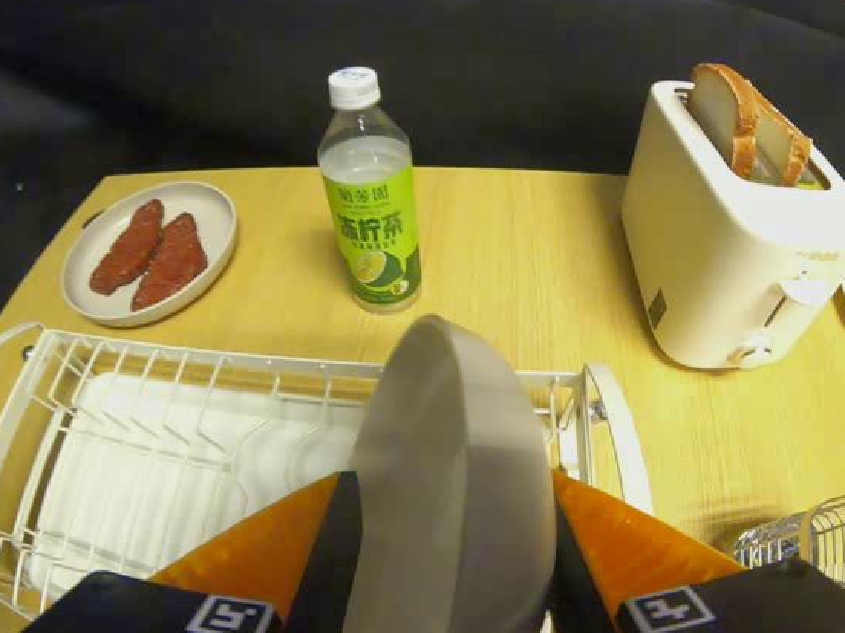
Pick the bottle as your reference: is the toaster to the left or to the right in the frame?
right
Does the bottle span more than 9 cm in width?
no
